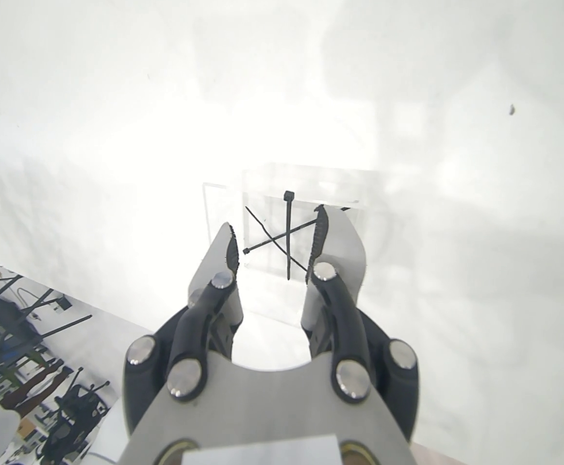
How far does pixel (x=171, y=269) lie from the point of view of this shot? Measure in centimeters. Answer in a sentence.
=> That's 24.0 centimeters.
How much distance separates the camera from pixel (x=385, y=179)? Measure in centimeters. Tell me briefly.
=> 13.2 centimeters from the camera.
Of pixel (x=138, y=107) and pixel (x=33, y=145), which sits deeper in the scene? Answer in a sentence.
=> It's pixel (x=33, y=145).
Give an estimate of the distance between pixel (x=109, y=456) and pixel (x=504, y=183). Measure in centimeters. Tell me briefly.
=> Around 62.4 centimeters, point to point.
How far from the camera would you say pixel (x=137, y=231) is? Measure in centimeters. Tell me briefly.
=> Depth: 23.3 centimeters.
Does pixel (x=109, y=456) sit beyond the 15 centimeters mark from the camera? (Y/N)
=> Y.
Estimate how far from the lens pixel (x=504, y=183) is. Measure in centimeters. Tell me briefly.
=> Depth: 11.5 centimeters.
Using depth, how far is pixel (x=385, y=179) from pixel (x=137, y=231)? Measure in centimeters. Tell me briefly.
=> 24.3 centimeters
